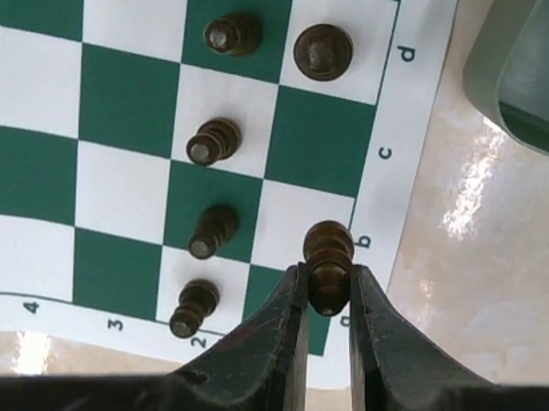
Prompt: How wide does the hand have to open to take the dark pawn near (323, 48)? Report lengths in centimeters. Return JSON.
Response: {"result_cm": 1.6}

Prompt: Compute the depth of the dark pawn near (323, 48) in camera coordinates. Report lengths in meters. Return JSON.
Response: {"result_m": 0.138}

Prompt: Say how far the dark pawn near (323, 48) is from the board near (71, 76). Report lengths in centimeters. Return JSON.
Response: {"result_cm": 11.2}

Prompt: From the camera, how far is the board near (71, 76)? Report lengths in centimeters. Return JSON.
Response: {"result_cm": 19.4}

